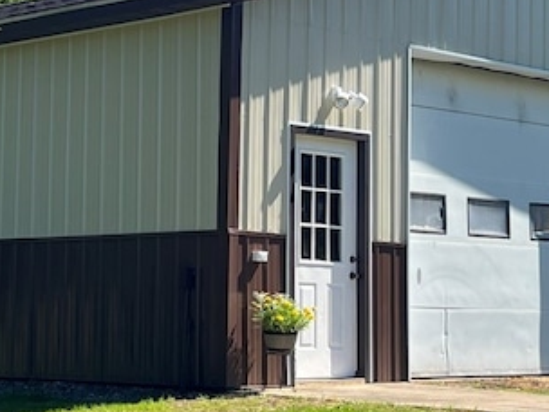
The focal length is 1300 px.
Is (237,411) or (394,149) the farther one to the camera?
(394,149)

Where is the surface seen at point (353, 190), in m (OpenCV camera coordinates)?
(0.68, -0.14, 11.44)

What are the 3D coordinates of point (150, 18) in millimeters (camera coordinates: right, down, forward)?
(-1021, -1544, 10653)

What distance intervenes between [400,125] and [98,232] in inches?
115

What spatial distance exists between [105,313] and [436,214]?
11.1 feet

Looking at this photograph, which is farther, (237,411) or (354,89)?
(354,89)

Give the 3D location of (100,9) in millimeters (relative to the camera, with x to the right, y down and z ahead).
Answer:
(-1461, -1642, 10783)

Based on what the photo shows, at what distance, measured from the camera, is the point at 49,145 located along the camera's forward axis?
1152 cm

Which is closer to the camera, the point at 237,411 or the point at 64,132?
the point at 237,411

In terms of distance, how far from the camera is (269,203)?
34.5 feet

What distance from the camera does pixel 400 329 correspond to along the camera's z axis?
11790 millimetres

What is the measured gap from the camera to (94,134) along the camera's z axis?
36.6ft

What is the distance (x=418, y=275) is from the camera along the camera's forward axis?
1215 centimetres

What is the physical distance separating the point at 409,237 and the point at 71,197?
307 cm

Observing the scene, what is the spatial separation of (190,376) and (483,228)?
12.9 ft

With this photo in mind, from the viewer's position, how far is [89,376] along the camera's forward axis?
1107 cm

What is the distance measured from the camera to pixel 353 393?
1023cm

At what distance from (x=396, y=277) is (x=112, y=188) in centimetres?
268

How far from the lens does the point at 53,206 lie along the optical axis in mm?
11456

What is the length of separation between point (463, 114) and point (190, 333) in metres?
3.95

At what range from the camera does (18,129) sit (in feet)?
38.6
